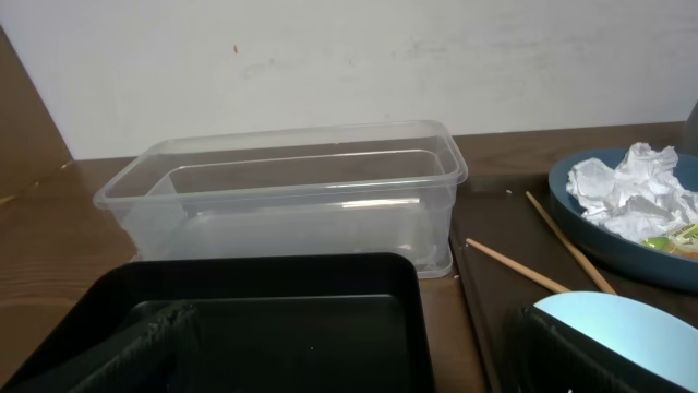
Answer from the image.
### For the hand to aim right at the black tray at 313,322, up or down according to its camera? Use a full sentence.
It has to go down to point at the black tray at 313,322.

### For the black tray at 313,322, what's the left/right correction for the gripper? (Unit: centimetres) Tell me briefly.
For the black tray at 313,322: 3.1 cm to the left.

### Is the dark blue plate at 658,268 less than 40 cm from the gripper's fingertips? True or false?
true

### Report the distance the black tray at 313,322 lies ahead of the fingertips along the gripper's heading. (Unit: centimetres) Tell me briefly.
Approx. 14.6 cm.

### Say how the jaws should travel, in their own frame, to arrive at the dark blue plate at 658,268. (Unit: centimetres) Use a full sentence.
Move the gripper 24.4 cm to the right, 10.1 cm down and 15.5 cm forward.

